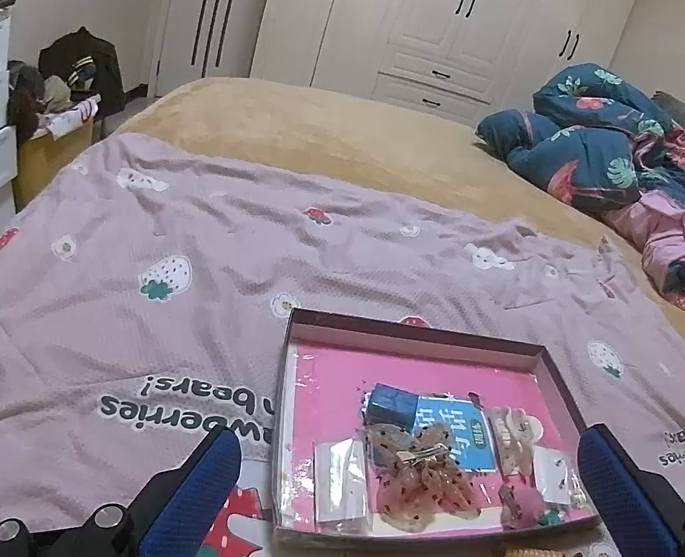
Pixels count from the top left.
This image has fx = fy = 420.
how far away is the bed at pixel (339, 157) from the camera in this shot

93.2cm

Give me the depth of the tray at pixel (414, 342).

43.6cm

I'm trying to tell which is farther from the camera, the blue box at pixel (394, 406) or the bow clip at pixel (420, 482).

the blue box

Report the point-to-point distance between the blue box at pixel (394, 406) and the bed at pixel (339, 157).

70.6cm

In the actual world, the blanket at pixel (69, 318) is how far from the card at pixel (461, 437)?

40.9cm

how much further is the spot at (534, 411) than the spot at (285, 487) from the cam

11.9cm

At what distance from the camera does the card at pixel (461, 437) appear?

35.9cm

